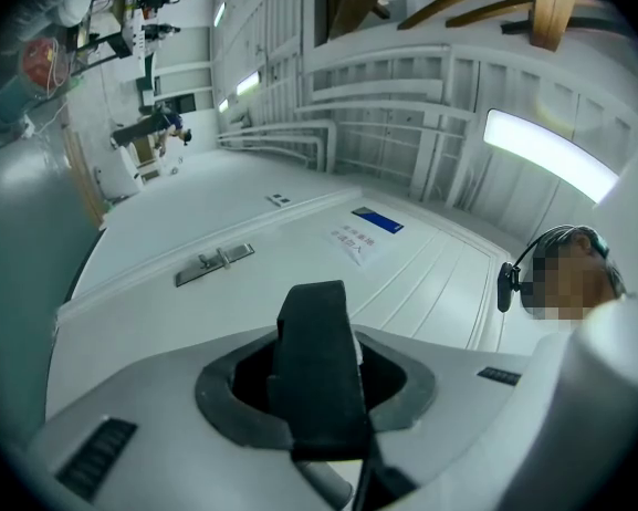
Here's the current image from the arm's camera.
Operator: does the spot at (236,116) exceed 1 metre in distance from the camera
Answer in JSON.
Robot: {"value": true}
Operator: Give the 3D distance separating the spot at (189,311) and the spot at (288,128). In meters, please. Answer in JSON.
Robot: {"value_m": 2.26}
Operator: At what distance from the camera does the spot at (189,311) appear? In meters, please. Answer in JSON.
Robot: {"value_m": 0.43}
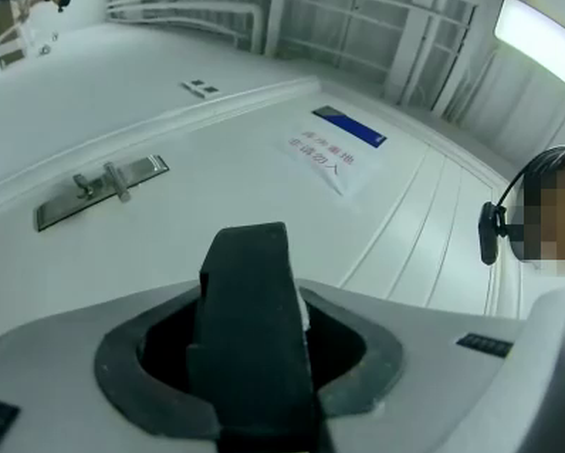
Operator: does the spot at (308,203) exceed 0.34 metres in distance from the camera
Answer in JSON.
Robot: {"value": true}
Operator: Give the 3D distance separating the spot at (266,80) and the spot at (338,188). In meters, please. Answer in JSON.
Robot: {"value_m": 0.72}
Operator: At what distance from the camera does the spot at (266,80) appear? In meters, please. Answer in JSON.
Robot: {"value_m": 0.85}
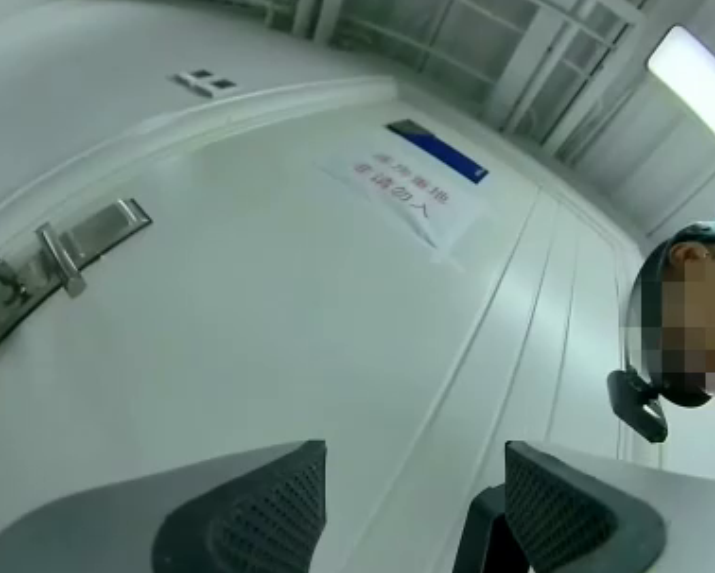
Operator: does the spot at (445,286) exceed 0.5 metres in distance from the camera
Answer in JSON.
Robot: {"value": false}
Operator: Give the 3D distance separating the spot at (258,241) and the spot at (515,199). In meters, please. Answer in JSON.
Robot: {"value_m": 0.60}
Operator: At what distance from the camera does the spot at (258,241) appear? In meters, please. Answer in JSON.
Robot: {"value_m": 0.37}
